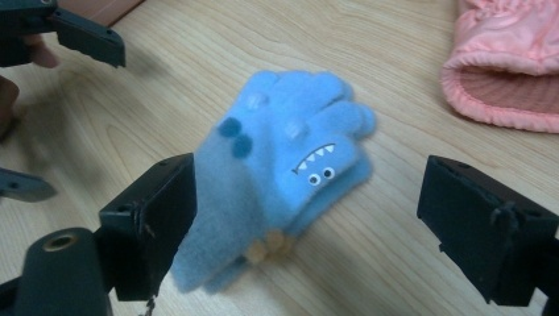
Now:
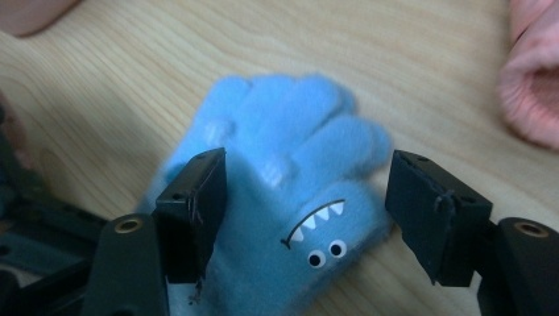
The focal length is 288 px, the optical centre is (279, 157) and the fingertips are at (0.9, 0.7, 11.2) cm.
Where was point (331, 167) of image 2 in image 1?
[333, 133]
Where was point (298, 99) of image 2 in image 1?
[311, 88]
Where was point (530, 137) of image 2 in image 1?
[462, 113]
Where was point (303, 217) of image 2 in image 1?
[307, 155]
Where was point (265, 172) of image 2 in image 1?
[287, 128]
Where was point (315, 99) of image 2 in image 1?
[325, 89]
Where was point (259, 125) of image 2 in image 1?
[285, 100]
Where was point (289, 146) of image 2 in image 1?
[304, 115]
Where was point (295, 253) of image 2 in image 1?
[301, 177]
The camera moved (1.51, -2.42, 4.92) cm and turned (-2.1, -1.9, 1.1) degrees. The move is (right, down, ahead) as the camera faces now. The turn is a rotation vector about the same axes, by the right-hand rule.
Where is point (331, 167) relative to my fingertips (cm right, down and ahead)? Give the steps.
In image 1: (333, 133)
Lens distortion: small
With the camera's turn undone = (333, 133) rotated by (2.1, 1.9, -1.1) degrees = (343, 121)
Disparity in y = 121 − 167 = -46 px
Pixels from centre = 121 − 157 = -36 px
Depth = (focal length × move down − pixels from centre × move ahead) ÷ disparity = (288 × (-2.42) − (-36) × 4.92) ÷ (-46) = (-696.96 − (-177.12)) ÷ (-46) = -519.84 ÷ (-46) = 11.3 cm
Right of the camera = (x − centre x) × depth ÷ focal length = (331 − 279) × 11.3 ÷ 288 = 2.0 cm
Down from the camera = (y − centre y) × depth ÷ focal length = (167 − 157) × 11.3 ÷ 288 = 0.4 cm
From the fingertips = (right, down, depth) − fingertips = (2.0, 0.4, 11.3) − (0.9, 0.7, 11.2) = (1.1, -0.3, 0.1) cm
Between the fingers? yes
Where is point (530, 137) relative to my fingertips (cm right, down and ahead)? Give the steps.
In image 1: (462, 113)
Lens distortion: small
With the camera's turn undone = (462, 113) rotated by (2.1, 1.9, -1.1) degrees = (476, 97)
Disparity in x = 476 − 530 = -54 px
Pixels from centre = 476 − 279 = 197 px
Depth = (focal length × move right − pixels from centre × move ahead) ÷ disparity = (288 × 1.51 − 197 × 4.92) ÷ (-54) = (434.88 − 969.24) ÷ (-54) = -534.36 ÷ (-54) = 9.9 cm
Right of the camera ≈ 8.8 cm
Down from the camera ≈ -0.7 cm
From the fingertips = (right, down, depth) − fingertips = (8.8, -0.7, 9.9) − (0.9, 0.7, 11.2) = (7.9, -1.4, -1.3) cm
Between the fingers? no
